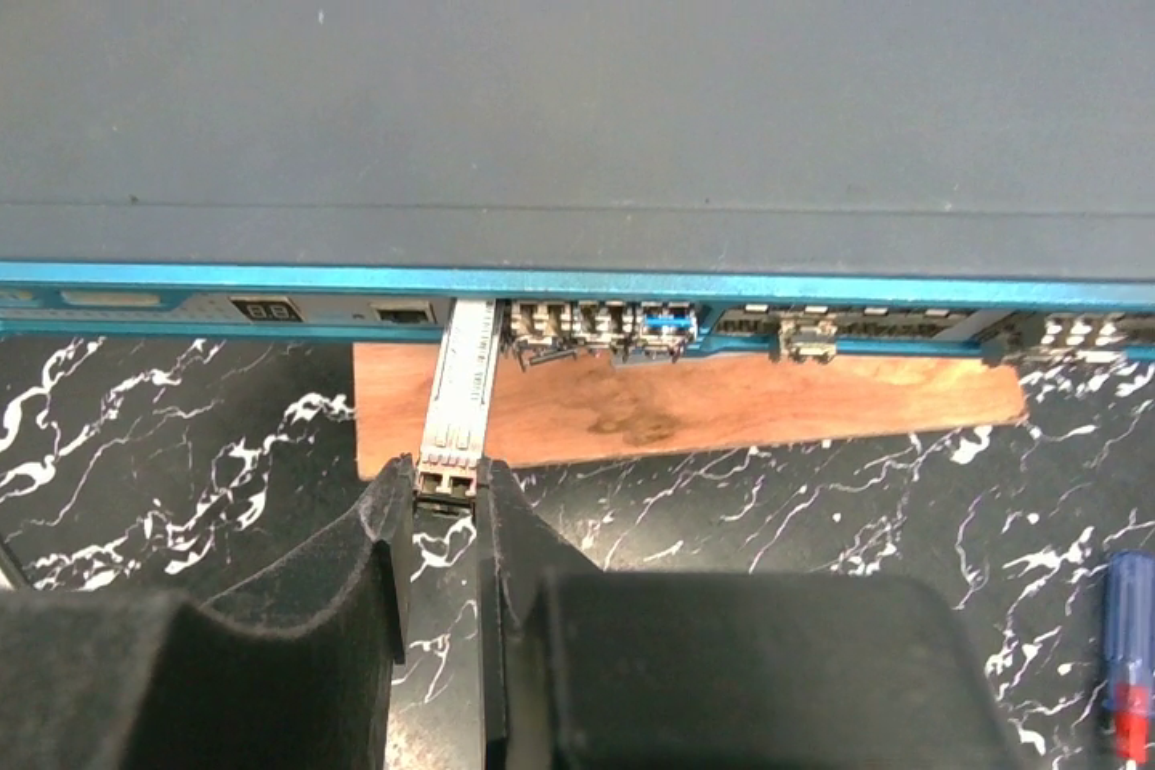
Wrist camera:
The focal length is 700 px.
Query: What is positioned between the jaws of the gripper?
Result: The end of a silver metal module.
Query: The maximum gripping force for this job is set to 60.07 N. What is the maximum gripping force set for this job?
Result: The maximum gripping force is set to 60.07 N.
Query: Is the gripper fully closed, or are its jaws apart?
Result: The jaws are partly open, with a gap between them.
Query: Looking at the picture, what's the actual width of the plug @ <462, 385>, in inches? Answer in a sentence.
Result: I'd estimate 0.5 in.
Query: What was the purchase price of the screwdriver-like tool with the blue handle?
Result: The photo cannot show that.
